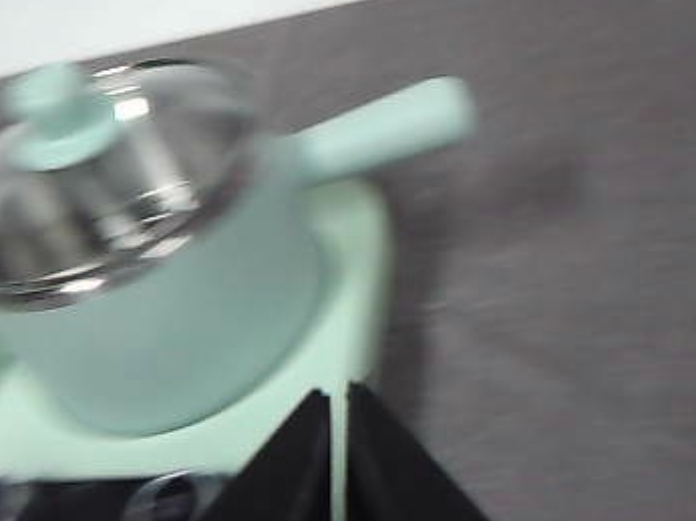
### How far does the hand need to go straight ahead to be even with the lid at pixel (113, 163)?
approx. 25.1 cm

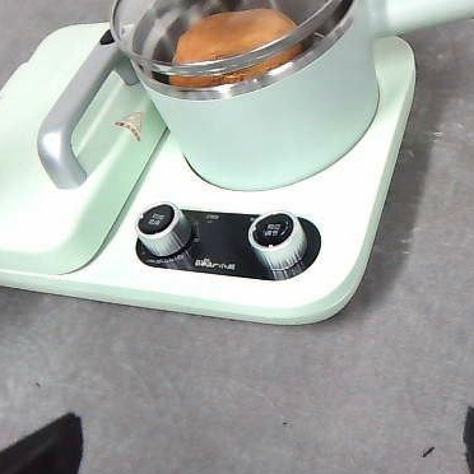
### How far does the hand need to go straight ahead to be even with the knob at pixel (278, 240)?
approx. 23.1 cm

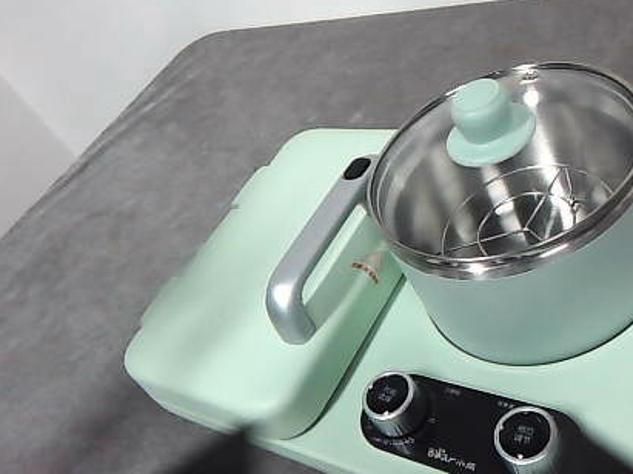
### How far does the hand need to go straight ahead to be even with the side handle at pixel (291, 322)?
approx. 27.6 cm

